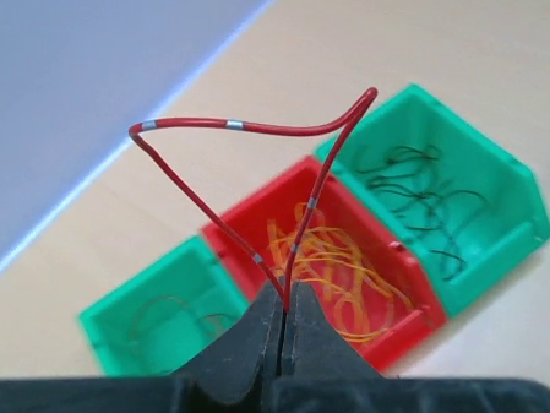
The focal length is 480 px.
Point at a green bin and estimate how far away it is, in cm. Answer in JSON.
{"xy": [445, 188], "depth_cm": 47.5}
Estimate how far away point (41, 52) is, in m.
0.45
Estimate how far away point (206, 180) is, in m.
0.53
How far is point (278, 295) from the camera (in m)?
0.13
